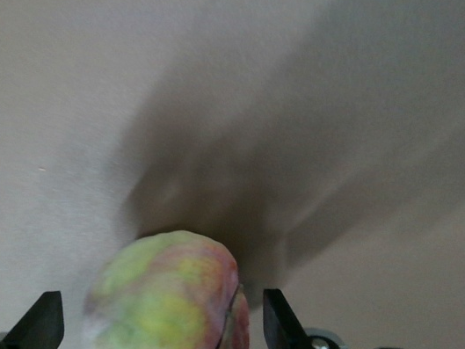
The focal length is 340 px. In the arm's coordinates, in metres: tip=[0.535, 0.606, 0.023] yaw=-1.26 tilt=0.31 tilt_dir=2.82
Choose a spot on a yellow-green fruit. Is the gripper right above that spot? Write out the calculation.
Yellow-green fruit: pixel (166, 313)
Going straight down, the gripper lands at: (172, 269)
Error right in the image ≈ 0.012 m
Error up in the image ≈ 0.027 m (measured parallel to the ground, though from here the point appears below the landing spot)
Image right, in the arm's axes = (cos(yaw), sin(yaw)) = (cos(-1.26), sin(-1.26)) = (0.306, -0.952)
Image up, in the arm's axes = (-sin(yaw), cos(yaw)) = (0.952, 0.306)
Move = error right * image right + error up * image up = 0.012 * (0.306, -0.952) + 0.027 * (0.952, 0.306) = (0.029, -0.003) m
New position = tip + move = (0.535, 0.606) + (0.029, -0.003) = (0.564, 0.603) m
Distance to move = sqrt(0.029^2 + (-0.003)^2) = 0.029 m
Lined up (within 0.02 m)? 0.029 >= 0.02, so no
